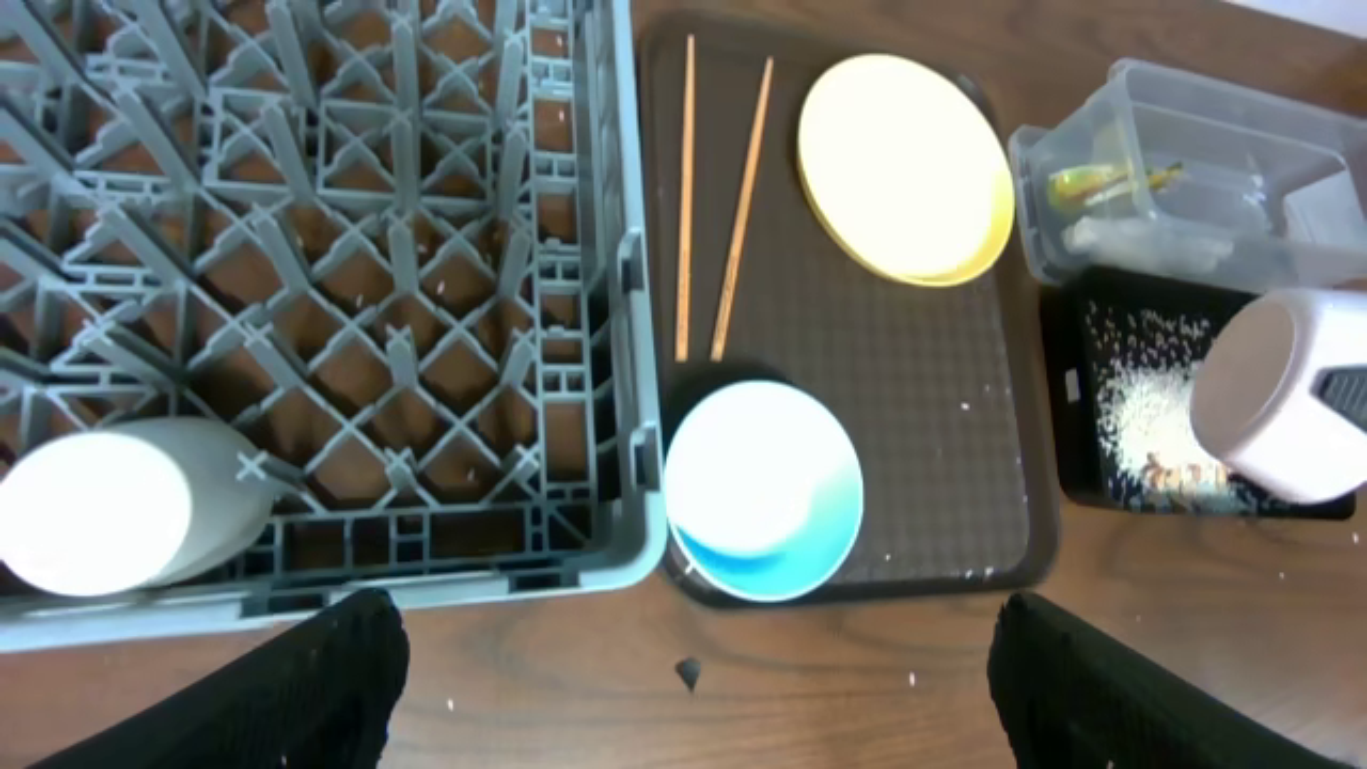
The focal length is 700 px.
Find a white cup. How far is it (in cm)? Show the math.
Location: (118, 509)
Edge pixels: (118, 423), (148, 587)
Apparent span = √((148 − 118)² + (587 − 423)²) = 167 px
Real span ≈ 5.9 cm
Depth = focal length × real span ÷ apparent span = 700 × 5.9 ÷ 167 = 24.7 cm
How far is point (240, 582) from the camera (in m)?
0.30
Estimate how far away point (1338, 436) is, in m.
0.34
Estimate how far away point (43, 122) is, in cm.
34.1
